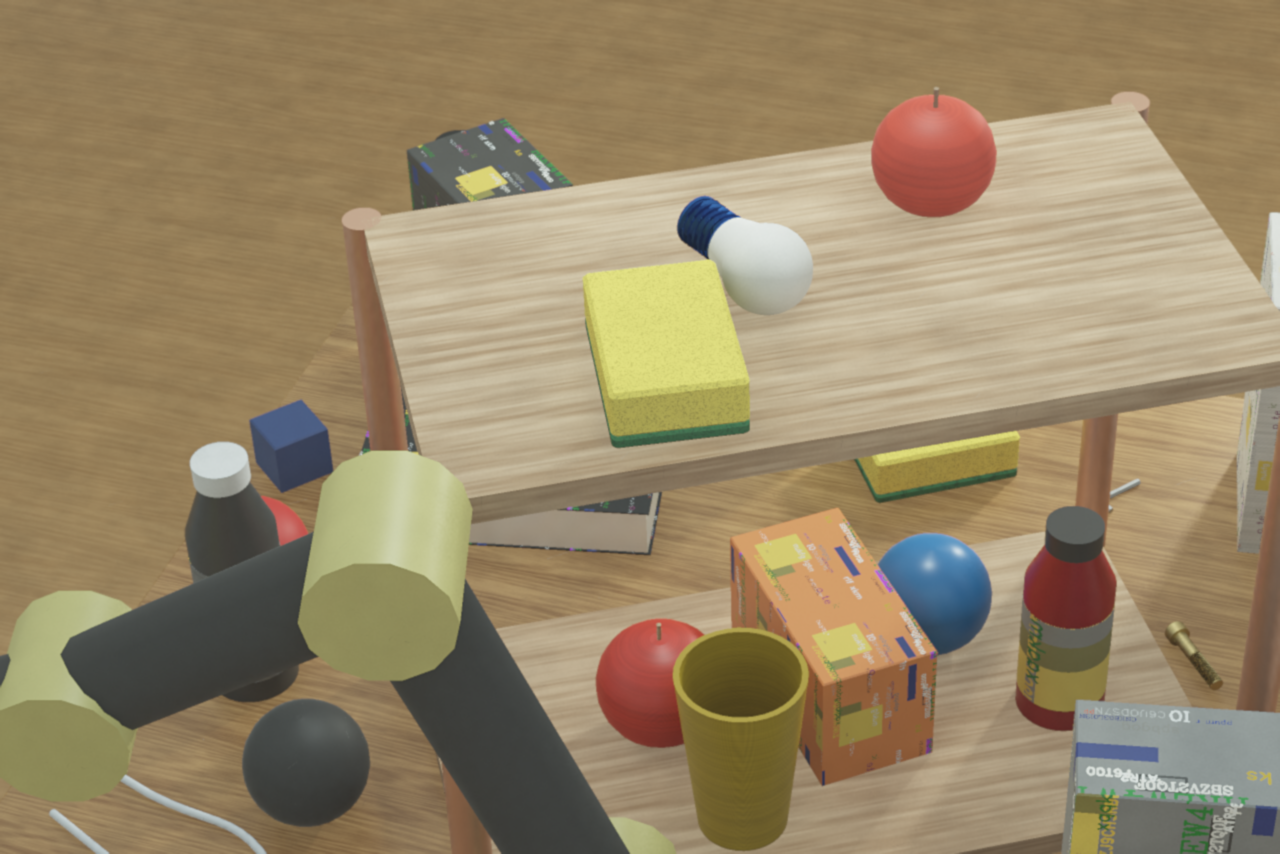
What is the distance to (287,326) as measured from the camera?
3.12 meters

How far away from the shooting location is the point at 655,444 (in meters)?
1.16

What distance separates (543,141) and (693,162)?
0.20m

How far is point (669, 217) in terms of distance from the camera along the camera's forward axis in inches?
51.01

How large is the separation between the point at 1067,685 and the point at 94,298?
201.2 centimetres

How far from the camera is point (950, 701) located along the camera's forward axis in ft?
4.70

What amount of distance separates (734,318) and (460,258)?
14.1cm

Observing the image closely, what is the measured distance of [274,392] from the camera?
3.02 m

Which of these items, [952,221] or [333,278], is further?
[333,278]

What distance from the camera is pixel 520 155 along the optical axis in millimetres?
1624

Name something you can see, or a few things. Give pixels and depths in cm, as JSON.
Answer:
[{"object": "box", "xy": [839, 642], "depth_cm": 136.4}, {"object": "bolt", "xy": [1192, 653], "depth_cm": 146.3}]

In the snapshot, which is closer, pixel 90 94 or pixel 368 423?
pixel 368 423

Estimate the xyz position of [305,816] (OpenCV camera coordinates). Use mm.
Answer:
(-172, 201, 1365)

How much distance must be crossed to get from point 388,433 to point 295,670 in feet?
0.59

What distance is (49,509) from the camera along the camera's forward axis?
2872mm

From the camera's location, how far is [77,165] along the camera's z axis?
3.41 meters

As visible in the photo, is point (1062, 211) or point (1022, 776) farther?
point (1022, 776)

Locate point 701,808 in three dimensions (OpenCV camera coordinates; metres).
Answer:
(0.031, 0.194, 1.346)
